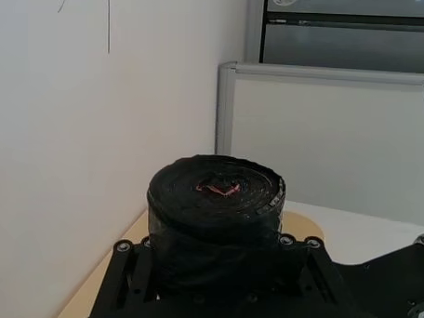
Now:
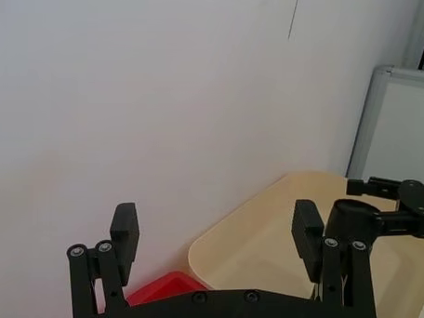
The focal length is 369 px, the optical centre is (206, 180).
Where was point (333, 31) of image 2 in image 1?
[165, 34]
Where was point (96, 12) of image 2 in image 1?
out of view
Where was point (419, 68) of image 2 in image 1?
[260, 61]
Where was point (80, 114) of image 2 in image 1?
out of view
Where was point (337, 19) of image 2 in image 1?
[166, 21]
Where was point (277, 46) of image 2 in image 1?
[96, 64]
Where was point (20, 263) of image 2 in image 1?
out of view
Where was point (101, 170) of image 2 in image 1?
out of view
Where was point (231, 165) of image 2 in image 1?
[67, 226]
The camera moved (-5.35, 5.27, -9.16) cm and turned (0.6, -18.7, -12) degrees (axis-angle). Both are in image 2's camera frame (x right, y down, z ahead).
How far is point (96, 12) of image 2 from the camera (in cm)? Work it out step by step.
Match in image 1: out of view, so can't triangulate
Depth ≈ 26.9 cm
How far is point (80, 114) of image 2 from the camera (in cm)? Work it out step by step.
Match in image 1: out of view, so can't triangulate
Depth ≈ 28.7 cm
